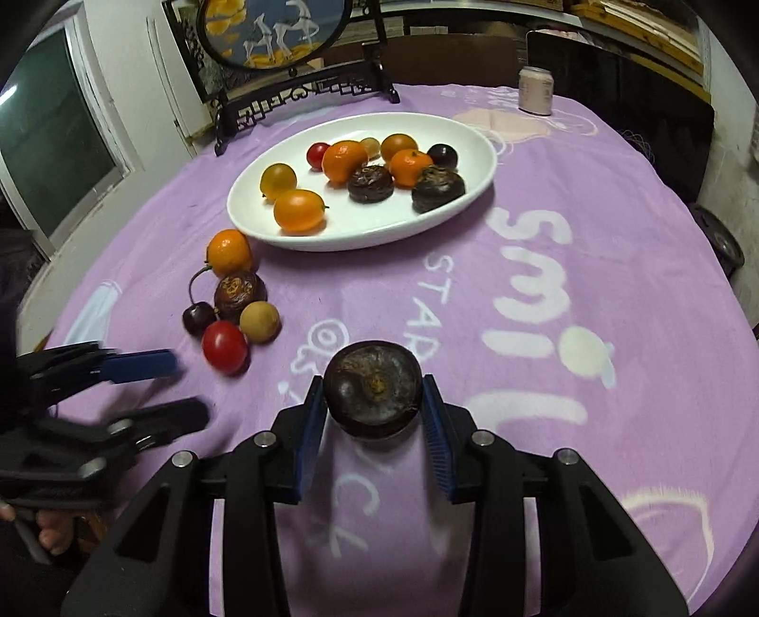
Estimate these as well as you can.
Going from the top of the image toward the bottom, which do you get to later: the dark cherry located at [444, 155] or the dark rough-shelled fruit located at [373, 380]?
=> The dark rough-shelled fruit
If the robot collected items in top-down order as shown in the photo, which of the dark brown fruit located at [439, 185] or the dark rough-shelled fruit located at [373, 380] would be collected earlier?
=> The dark brown fruit
